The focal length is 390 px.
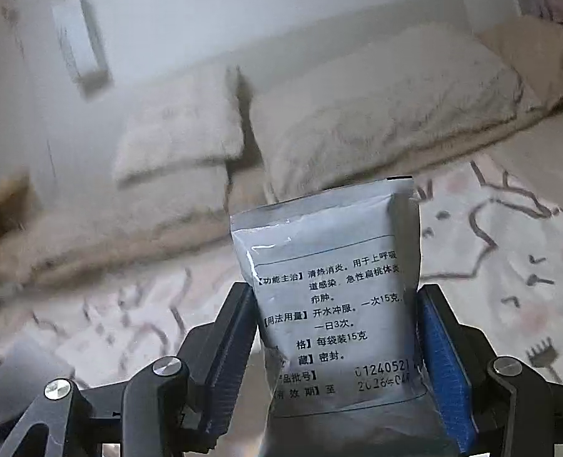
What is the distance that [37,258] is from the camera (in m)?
0.897

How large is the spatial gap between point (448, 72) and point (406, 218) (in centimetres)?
84.8

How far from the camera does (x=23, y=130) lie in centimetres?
120.1

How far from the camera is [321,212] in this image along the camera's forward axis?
0.123 metres

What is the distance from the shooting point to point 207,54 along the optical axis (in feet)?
3.654

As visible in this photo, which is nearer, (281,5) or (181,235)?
(181,235)

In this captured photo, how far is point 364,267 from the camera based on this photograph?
109 millimetres

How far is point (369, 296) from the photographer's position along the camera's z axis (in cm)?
10.4

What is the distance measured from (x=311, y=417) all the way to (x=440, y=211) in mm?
582

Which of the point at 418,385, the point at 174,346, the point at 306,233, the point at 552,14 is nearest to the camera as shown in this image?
the point at 418,385

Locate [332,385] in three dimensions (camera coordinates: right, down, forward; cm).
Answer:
(1.3, 4.4, 10.2)

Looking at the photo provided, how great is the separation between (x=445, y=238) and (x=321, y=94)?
0.525 metres

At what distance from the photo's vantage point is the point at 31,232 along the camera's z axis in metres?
0.944

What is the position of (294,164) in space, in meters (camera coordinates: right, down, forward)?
(0.029, -0.139, 0.841)

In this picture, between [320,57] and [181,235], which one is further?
[320,57]

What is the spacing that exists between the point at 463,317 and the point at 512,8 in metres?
1.234

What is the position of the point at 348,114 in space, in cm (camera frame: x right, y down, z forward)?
(14.7, -25.8, 83.5)

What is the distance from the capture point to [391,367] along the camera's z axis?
0.098 meters

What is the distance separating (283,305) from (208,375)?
1.47 inches

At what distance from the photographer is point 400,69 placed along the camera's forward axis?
0.857 meters

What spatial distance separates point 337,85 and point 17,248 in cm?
103.3

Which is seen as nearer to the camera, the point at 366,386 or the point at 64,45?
the point at 366,386

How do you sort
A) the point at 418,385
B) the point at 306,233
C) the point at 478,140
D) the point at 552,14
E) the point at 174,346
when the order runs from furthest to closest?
1. the point at 552,14
2. the point at 478,140
3. the point at 174,346
4. the point at 306,233
5. the point at 418,385
